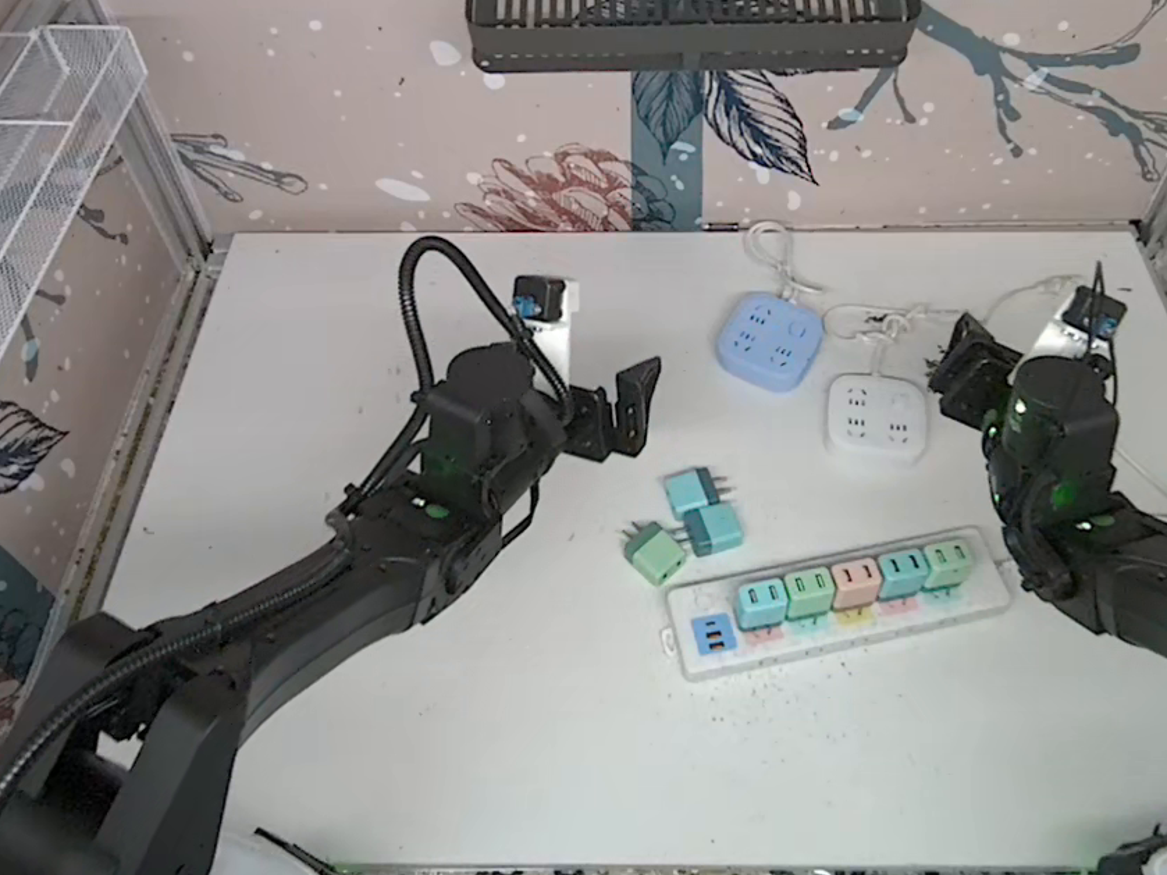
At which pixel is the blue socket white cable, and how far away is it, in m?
(786, 281), 1.165 m
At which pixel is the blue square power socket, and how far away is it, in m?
(764, 338), 1.089 m
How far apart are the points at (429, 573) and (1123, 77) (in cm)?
92.2
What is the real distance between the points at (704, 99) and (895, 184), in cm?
26.5
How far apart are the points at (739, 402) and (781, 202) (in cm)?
29.4
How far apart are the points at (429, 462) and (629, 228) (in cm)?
65.0
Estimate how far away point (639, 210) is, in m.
1.26
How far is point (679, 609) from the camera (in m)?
0.91
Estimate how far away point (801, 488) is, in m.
0.99
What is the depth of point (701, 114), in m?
1.16
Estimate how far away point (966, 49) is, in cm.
109.4
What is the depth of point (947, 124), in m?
1.17
